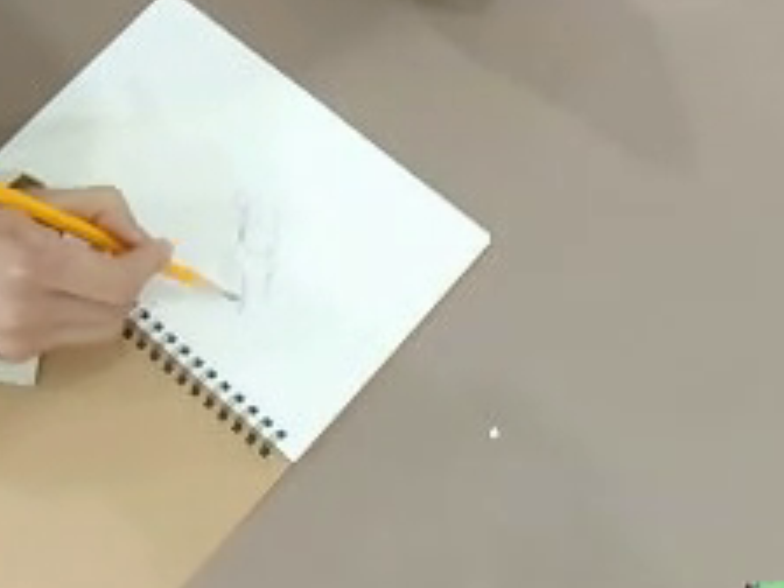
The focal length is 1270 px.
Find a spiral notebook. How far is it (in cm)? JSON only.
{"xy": [68, 498], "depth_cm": 55.3}
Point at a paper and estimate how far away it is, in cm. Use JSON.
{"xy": [334, 246], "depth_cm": 58.6}
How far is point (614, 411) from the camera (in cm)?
55.7
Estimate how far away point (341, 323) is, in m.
0.574
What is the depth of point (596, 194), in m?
0.591
